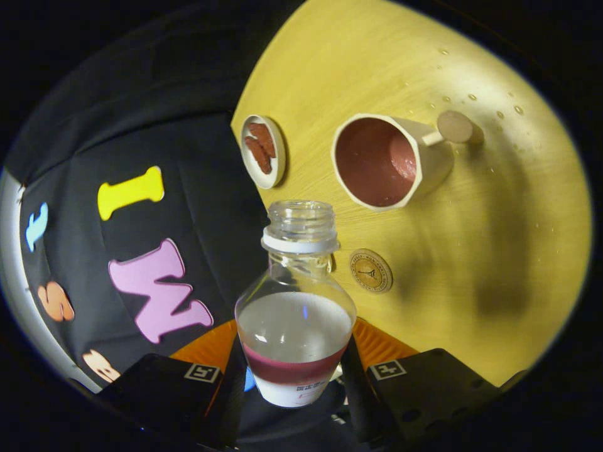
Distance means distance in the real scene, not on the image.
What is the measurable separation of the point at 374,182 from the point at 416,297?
0.748 ft

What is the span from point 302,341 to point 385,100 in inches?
10.63

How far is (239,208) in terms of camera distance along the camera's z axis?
72.1 cm

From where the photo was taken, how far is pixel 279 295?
0.087m

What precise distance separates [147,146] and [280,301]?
37.89 inches

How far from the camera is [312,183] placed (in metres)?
0.387

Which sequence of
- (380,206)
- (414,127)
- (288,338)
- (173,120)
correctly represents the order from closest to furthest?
(288,338) < (414,127) < (380,206) < (173,120)

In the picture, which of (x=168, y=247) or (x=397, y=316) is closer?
(x=397, y=316)

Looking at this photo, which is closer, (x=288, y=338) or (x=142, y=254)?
(x=288, y=338)

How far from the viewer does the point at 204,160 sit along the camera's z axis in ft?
2.361

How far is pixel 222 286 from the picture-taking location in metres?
0.632

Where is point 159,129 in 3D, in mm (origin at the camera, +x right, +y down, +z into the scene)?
(-644, -520, 673)

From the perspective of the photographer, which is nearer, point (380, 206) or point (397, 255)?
point (380, 206)

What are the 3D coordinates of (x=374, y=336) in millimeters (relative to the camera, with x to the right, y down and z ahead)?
(43, 73, 98)

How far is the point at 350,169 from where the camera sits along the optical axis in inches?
7.21

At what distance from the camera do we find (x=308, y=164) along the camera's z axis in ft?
1.208

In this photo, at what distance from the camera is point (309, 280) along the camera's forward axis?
89mm

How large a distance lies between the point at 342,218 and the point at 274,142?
21.4 centimetres

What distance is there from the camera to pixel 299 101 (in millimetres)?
298

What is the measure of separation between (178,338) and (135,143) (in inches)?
37.19

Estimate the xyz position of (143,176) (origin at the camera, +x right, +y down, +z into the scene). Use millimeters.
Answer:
(-616, -235, 610)

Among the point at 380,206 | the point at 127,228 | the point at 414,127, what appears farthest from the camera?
the point at 127,228

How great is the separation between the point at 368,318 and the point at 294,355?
0.409 meters
